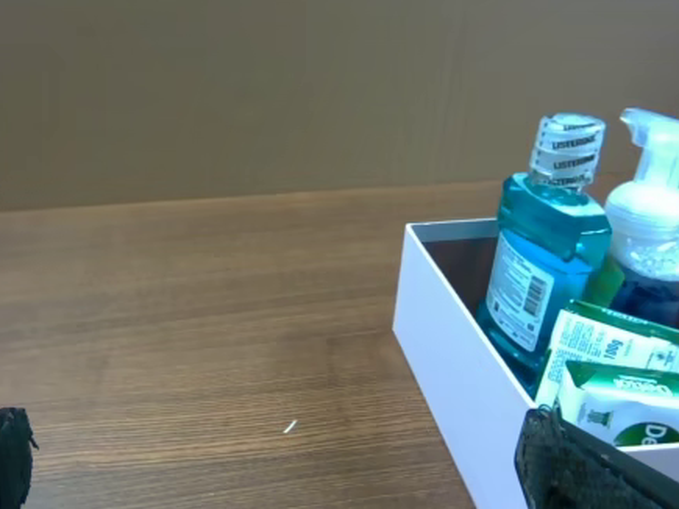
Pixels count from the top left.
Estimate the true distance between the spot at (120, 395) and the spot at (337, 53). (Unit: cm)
Approx. 41.4 cm
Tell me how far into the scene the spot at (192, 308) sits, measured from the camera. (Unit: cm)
Approx. 41.2 cm
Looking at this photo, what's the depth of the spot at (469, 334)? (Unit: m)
Approx. 0.269 m
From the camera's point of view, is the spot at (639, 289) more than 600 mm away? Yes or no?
No
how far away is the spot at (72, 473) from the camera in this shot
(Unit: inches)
Approx. 10.6 in
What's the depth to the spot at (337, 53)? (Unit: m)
Approx. 0.554 m
